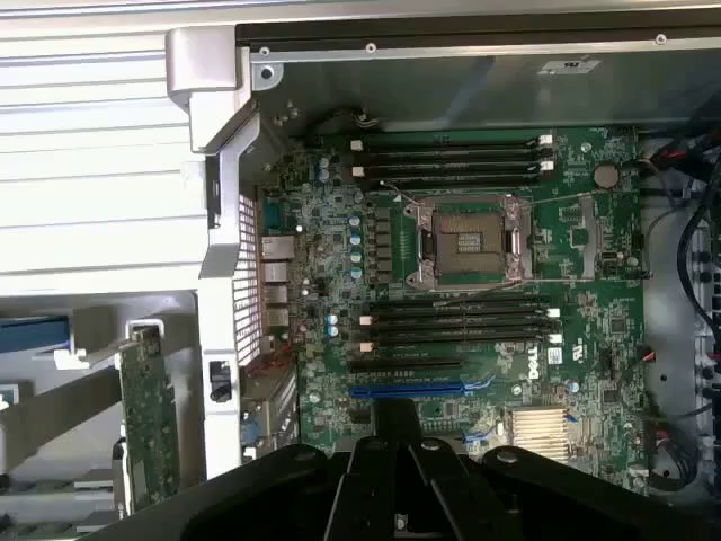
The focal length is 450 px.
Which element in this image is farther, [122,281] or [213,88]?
[122,281]

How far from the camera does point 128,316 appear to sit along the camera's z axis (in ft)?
1.230

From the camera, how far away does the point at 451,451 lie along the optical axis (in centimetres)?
10.6

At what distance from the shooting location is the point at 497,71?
24.6 cm

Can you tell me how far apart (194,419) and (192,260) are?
0.449 ft

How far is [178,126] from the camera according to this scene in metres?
0.382

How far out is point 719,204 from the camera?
1.105 feet

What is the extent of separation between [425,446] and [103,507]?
1.267 ft

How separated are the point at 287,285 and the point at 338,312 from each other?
4.6 cm

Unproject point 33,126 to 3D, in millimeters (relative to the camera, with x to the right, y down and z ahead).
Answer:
(-285, -130, 383)

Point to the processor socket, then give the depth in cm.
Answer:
(471, 242), 35.8 cm

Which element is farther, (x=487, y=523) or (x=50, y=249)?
(x=50, y=249)

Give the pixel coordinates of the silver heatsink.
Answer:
(544, 434)

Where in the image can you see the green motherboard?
[586, 373]

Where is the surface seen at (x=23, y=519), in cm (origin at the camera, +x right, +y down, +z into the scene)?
(-28.7, 20.8, 37.5)

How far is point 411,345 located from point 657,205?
23.0 centimetres

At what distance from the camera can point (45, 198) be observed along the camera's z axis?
38.4cm

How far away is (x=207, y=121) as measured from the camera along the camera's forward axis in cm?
21.6

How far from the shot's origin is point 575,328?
360 millimetres

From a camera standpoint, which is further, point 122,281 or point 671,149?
point 122,281
